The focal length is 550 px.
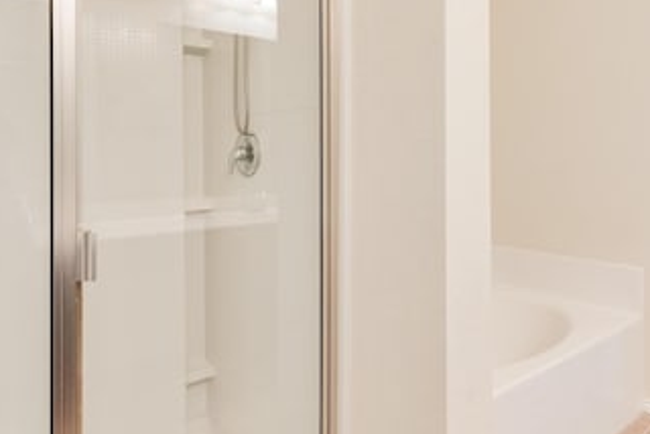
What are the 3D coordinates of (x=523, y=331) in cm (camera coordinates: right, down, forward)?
(89, 50, 246)

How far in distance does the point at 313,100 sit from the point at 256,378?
2.99 feet

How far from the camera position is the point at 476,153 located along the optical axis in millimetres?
1198

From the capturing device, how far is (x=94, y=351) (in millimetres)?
1673

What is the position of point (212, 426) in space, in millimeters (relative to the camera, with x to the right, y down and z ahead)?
(-366, 680, 1928)

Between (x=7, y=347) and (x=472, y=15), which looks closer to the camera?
(x=472, y=15)

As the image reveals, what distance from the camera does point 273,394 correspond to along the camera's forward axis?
1745 mm

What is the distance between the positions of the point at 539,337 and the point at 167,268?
5.18 feet

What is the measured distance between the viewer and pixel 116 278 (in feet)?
5.87

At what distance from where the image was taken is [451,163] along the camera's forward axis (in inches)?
45.3

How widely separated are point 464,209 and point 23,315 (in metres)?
1.05

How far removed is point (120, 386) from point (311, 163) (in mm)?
969

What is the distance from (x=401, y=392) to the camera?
1327mm

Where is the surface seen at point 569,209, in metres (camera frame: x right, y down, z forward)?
(1.13, -0.04, 2.46)

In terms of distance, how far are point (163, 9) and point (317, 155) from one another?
2.34ft

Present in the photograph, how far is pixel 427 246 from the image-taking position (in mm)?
1208

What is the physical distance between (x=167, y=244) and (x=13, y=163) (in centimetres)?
57

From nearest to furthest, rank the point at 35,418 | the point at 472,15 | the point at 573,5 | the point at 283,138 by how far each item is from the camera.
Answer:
the point at 472,15, the point at 35,418, the point at 283,138, the point at 573,5

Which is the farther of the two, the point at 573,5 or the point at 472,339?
the point at 573,5

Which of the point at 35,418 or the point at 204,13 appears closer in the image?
the point at 35,418

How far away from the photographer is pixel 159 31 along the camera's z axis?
1679 millimetres

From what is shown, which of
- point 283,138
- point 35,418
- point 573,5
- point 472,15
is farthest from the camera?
point 573,5

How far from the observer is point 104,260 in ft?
5.60
